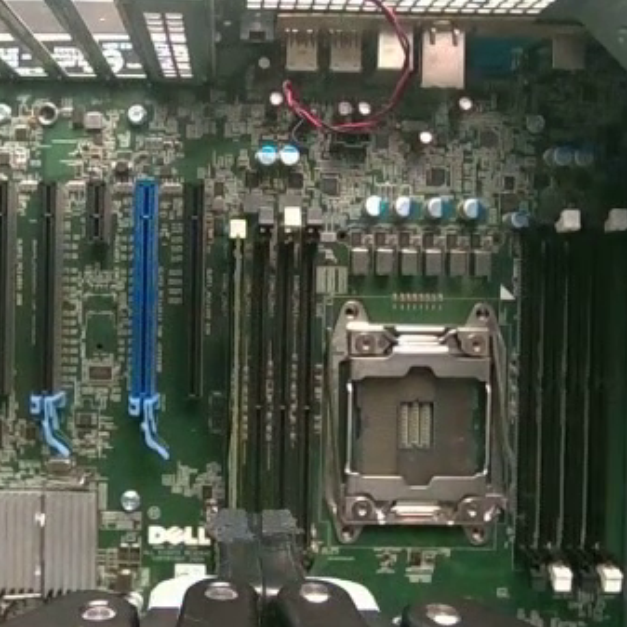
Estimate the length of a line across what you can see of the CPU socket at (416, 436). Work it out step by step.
True size ~ 8.4 cm
Opposite edges: (415, 524), (418, 325)
Size in the image = sqrt((418 - 415)**2 + (524 - 325)**2) = 199 px
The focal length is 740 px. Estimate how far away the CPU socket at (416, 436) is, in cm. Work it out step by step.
Depth = focal length * true size / size in the image = 740 * 8.4 / 199 = 31.2 cm
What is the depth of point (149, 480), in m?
0.314
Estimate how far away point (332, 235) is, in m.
0.315
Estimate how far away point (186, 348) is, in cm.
31.4
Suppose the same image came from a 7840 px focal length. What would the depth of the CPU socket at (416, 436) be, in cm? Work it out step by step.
Depth = focal length * true size / size in the image = 7840 * 8.4 / 199 = 330.9 cm
